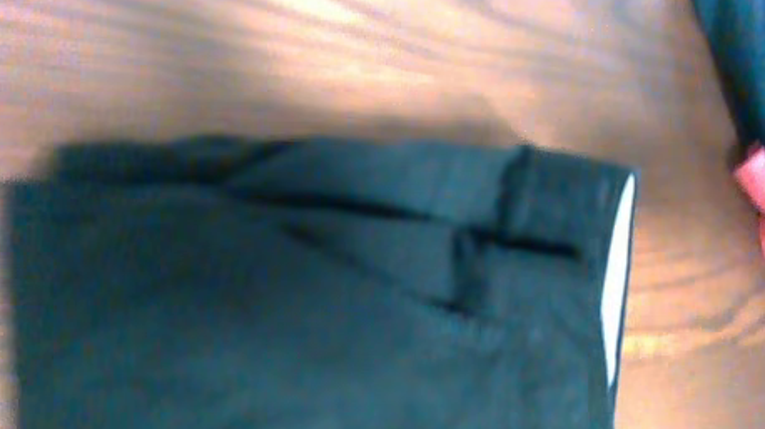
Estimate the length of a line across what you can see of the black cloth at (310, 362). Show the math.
Real size ≈ 25.4 cm
Edges: (16, 357), (604, 368)
Apparent size = √((604 − 16)² + (368 − 357)²) = 588 px
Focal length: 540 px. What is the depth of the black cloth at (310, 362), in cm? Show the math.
Distance = focal length × real size / apparent size = 540 × 25.4 / 588 = 23.3 cm
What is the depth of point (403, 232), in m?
0.250
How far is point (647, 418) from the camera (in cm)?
34.5
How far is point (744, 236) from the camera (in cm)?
41.7
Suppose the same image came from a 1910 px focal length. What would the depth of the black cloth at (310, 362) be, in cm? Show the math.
Distance = focal length × real size / apparent size = 1910 × 25.4 / 588 = 82.5 cm
